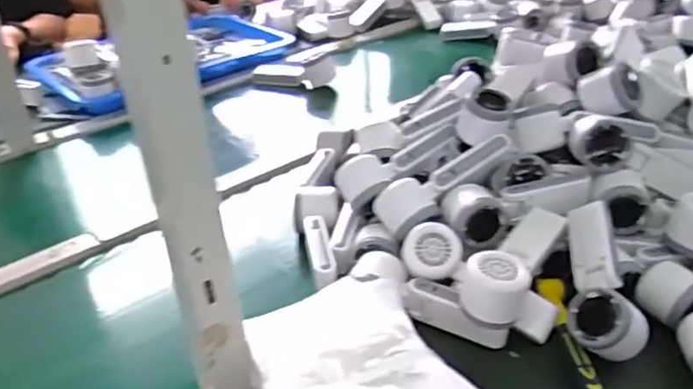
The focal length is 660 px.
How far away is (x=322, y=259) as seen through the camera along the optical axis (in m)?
0.726

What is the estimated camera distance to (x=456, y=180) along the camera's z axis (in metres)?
0.721

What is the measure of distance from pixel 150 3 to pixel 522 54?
0.610m

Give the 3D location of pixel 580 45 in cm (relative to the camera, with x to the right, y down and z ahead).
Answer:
(29.0, -18.5, 81.9)

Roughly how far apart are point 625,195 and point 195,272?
1.517 ft

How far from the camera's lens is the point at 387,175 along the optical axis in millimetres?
780

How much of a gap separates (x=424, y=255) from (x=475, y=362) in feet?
0.382

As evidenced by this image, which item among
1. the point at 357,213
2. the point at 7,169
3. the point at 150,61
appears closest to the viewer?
the point at 150,61

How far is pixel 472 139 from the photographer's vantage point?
77.3 centimetres

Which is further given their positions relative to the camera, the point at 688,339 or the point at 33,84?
the point at 33,84

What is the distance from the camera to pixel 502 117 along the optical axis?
0.759 m

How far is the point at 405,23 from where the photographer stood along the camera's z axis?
60.15 inches

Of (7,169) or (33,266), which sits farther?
(7,169)

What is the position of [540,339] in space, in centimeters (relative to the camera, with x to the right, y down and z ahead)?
(18.7, 14.0, 63.9)

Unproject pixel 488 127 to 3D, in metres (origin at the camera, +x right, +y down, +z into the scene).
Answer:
(0.165, -0.078, 0.769)

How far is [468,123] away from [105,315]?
0.469m

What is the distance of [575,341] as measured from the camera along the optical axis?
624mm

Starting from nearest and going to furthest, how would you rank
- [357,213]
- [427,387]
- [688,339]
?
1. [427,387]
2. [688,339]
3. [357,213]

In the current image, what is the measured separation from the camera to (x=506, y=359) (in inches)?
25.50

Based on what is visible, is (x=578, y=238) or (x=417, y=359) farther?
(x=578, y=238)

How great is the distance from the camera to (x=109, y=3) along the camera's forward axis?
41.2cm

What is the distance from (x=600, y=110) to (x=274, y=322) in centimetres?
47.0

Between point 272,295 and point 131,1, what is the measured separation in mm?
450
